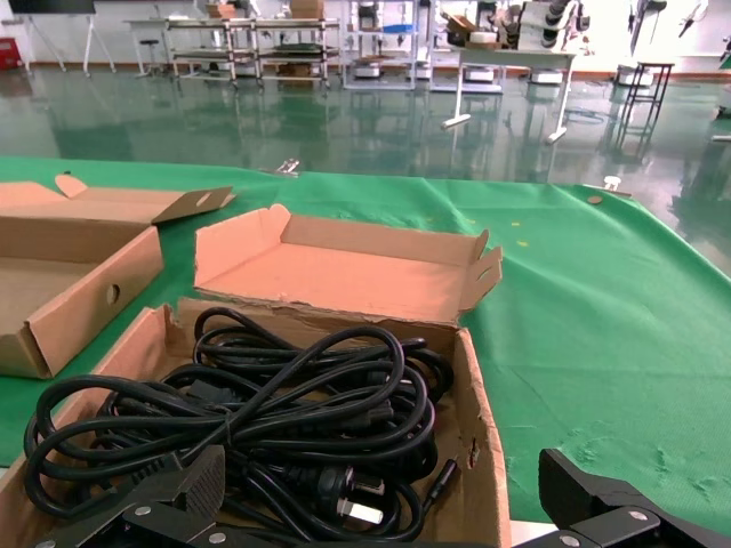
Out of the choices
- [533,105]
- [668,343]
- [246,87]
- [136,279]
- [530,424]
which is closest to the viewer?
[530,424]

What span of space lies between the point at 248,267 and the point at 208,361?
0.134 metres

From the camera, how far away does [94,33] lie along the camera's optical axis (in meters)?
5.460

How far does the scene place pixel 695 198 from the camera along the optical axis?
2706 millimetres

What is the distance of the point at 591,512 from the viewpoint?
114 mm

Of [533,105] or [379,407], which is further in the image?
[533,105]

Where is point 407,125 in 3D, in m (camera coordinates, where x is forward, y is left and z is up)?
(3.971, -0.349, 1.348)

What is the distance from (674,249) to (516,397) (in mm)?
338

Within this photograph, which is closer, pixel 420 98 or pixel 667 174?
pixel 667 174

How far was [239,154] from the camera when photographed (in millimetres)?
3414

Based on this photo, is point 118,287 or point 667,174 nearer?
point 118,287

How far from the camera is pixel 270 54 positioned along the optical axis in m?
5.107

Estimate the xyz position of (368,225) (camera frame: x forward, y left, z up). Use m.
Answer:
(0.528, -0.001, 0.060)

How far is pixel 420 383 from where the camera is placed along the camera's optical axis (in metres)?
0.267

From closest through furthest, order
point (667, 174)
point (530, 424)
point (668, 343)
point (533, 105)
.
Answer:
point (530, 424) < point (668, 343) < point (667, 174) < point (533, 105)

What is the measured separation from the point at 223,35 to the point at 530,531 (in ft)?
20.375

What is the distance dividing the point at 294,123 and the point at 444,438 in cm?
409.4

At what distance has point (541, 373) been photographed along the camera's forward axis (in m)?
0.357

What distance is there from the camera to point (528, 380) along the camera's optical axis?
13.81 inches

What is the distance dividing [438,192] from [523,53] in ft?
9.835

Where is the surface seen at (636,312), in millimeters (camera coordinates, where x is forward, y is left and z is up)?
(426, -258, -34)

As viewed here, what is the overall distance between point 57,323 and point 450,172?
2934 mm

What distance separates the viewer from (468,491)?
0.249 metres
